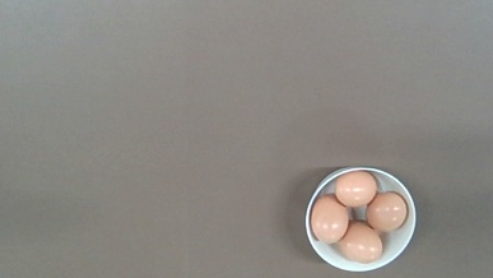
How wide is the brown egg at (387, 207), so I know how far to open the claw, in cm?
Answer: 4.3
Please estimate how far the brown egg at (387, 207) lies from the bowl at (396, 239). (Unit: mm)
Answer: 43
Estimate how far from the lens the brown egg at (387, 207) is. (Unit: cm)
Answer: 53.0
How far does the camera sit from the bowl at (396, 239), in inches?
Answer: 21.5
